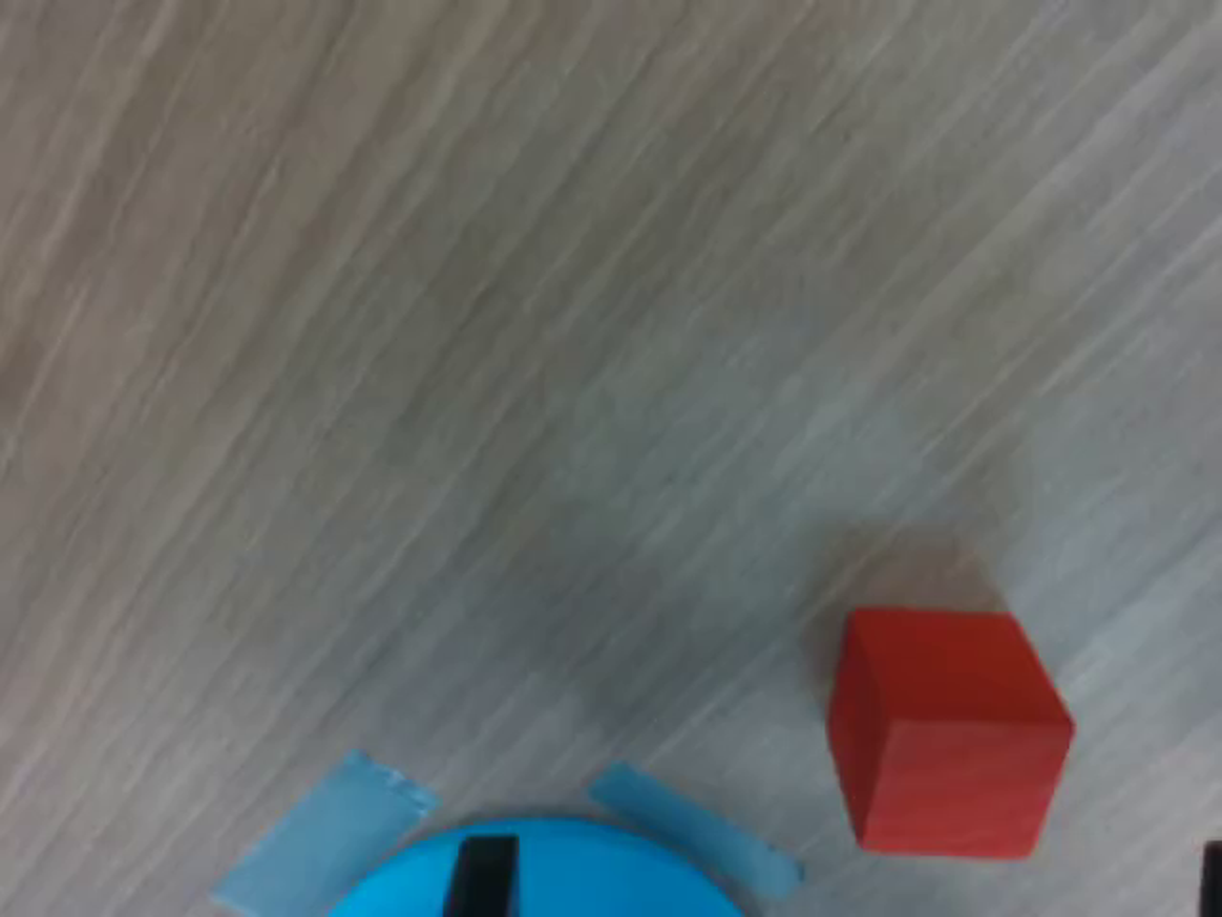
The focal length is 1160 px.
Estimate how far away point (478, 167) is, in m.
0.14
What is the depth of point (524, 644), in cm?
18.0
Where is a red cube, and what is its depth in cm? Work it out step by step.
Position in the image: (948, 717)
Endpoints: (943, 855), (955, 611)
Span in pixels = sqrt((955 - 943)**2 + (855 - 611)**2) = 244 px
Real span ~ 3.5 cm
Distance = focal length * real span / span in pixels = 1160 * 3.5 / 244 = 16.6 cm
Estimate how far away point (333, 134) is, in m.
0.14
